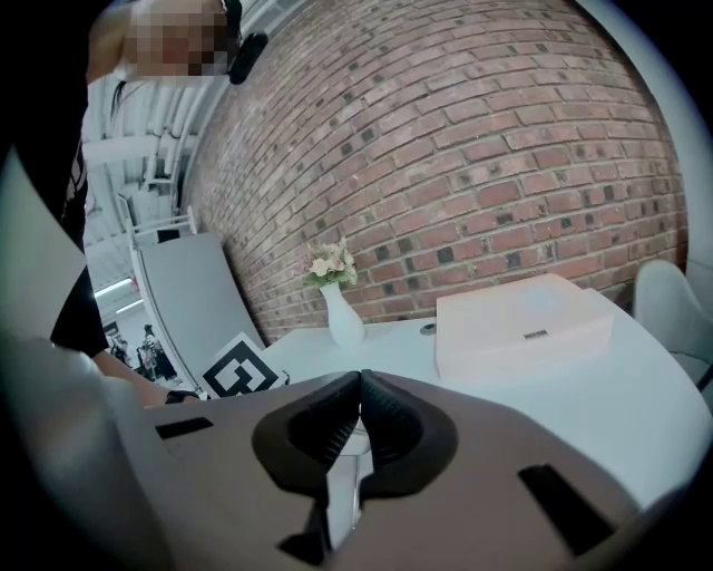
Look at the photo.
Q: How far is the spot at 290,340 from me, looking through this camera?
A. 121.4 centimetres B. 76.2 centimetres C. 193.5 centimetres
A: B
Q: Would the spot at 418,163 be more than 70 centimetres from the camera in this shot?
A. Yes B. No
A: B
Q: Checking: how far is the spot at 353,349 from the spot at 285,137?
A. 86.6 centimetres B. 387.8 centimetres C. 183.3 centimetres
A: A
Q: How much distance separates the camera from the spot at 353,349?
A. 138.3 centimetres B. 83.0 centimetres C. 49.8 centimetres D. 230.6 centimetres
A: C
